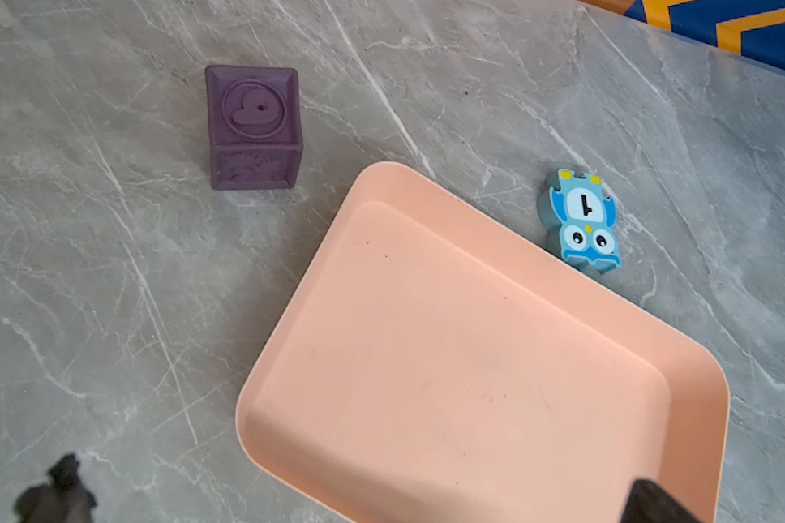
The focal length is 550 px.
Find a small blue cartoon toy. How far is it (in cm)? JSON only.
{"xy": [576, 205], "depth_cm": 39.5}
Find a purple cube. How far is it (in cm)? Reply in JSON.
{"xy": [251, 97], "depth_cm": 32.8}
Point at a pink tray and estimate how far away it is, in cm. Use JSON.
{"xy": [468, 395], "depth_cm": 34.3}
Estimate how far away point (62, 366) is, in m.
0.297
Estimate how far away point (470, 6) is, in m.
0.473
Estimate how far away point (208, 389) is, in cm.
31.0
